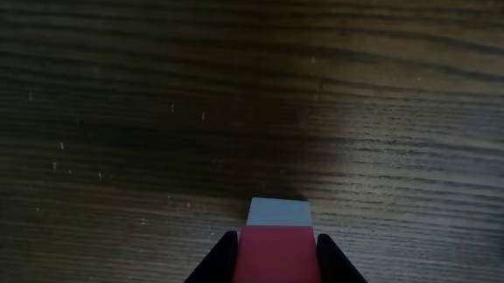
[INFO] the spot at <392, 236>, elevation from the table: 0 cm
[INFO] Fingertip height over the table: 3 cm
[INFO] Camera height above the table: 11 cm
